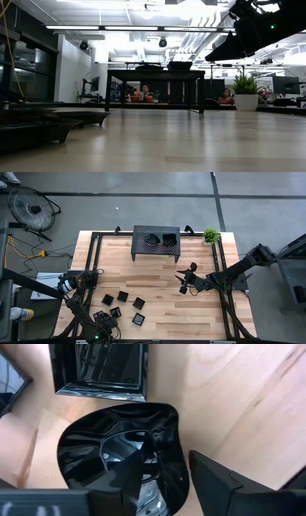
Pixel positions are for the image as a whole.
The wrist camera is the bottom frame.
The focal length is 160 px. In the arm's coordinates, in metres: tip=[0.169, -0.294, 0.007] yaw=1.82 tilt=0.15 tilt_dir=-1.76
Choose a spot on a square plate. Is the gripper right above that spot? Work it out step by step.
Square plate: at (103, 368)
Where the gripper would land: (168, 458)
Error right in the picture ≈ -0.044 m
Error up in the picture ≈ 0.061 m
Picture right, in the arm's axes = (cos(yaw), sin(yaw)) = (cos(1.82), sin(1.82)) = (-0.247, 0.969)
Picture up, in the arm's axes = (-sin(yaw), cos(yaw)) = (-0.969, -0.247)
Move = error right × picture right + error up × picture up = -0.044 × (-0.247, 0.969) + 0.061 × (-0.969, -0.247) = (-0.048, -0.058) m
Goal = tip + move = (0.169, -0.294) + (-0.048, -0.058) = (0.121, -0.352) m
Length of the move = √((-0.048)² + (-0.058)²) = 0.075 m
Lined up (within 0.02 m)? 0.075 ≥ 0.02, so no
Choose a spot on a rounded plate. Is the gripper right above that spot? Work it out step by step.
Rounded plate: at (119, 449)
Where the gripper would land: (168, 458)
Error right in the picture ≈ -0.032 m
Error up in the picture ≈ 0.009 m
Picture right, in the arm's axes = (cos(yaw), sin(yaw)) = (cos(1.82), sin(1.82)) = (-0.247, 0.969)
Picture up, in the arm's axes = (-sin(yaw), cos(yaw)) = (-0.969, -0.247)
Move = error right × picture right + error up × picture up = -0.032 × (-0.247, 0.969) + 0.009 × (-0.969, -0.247) = (-0.001, -0.033) m
Goal = tip + move = (0.169, -0.294) + (-0.001, -0.033) = (0.168, -0.327) m
Length of the move = √((-0.001)² + (-0.033)²) = 0.033 m
Lined up (within 0.02 m)? 0.033 ≥ 0.02, so no
